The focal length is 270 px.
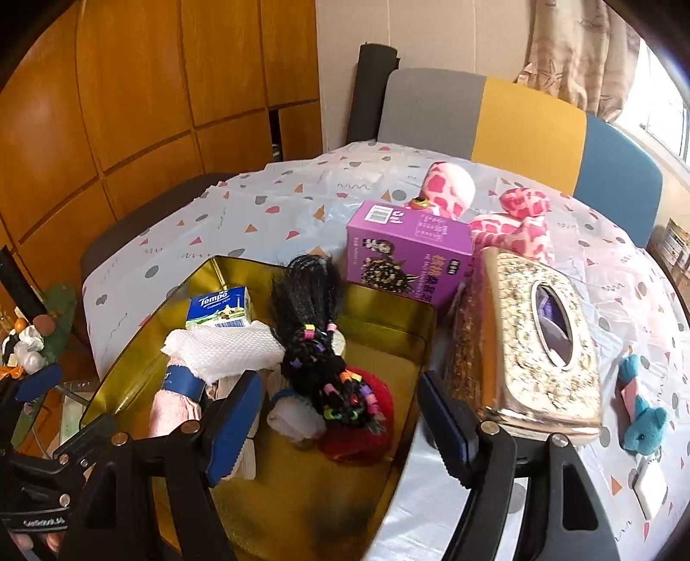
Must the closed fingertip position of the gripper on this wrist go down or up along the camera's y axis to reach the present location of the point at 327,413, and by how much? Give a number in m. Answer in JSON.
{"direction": "down", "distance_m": 0.036}

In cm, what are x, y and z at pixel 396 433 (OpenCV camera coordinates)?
(5.0, 11.4, 20.5)

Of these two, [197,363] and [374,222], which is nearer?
[197,363]

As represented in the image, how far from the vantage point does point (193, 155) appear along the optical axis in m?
0.79

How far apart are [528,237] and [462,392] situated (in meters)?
0.16

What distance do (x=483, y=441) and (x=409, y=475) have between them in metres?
0.10

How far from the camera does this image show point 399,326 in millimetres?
275

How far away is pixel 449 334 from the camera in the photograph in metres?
0.27

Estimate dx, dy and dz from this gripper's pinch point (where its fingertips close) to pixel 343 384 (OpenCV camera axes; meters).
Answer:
(0.002, 0.019, 0.043)

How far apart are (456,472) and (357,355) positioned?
202 millimetres

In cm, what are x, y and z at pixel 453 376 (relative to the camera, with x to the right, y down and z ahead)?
(9.3, 6.1, 19.6)

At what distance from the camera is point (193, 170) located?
2.697 ft

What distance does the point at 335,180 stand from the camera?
21.62 inches

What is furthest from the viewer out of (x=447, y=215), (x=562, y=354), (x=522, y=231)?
(x=447, y=215)

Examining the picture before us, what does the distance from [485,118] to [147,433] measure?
1104mm

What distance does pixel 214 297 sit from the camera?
0.29m

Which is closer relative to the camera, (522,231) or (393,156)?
(522,231)

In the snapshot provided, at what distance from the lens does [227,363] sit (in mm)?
186

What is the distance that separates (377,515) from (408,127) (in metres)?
1.07

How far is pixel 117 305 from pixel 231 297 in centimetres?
25.9

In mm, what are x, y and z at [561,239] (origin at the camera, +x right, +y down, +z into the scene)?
(492, -138, 422)

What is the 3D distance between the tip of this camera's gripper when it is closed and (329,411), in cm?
4.9

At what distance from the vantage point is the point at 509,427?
0.12 metres

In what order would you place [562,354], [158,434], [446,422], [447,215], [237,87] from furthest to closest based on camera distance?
1. [237,87]
2. [447,215]
3. [158,434]
4. [562,354]
5. [446,422]

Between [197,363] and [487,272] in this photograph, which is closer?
[197,363]

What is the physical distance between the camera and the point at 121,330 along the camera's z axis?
295mm

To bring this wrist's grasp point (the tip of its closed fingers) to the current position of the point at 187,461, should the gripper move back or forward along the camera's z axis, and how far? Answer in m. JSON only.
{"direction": "back", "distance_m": 0.075}
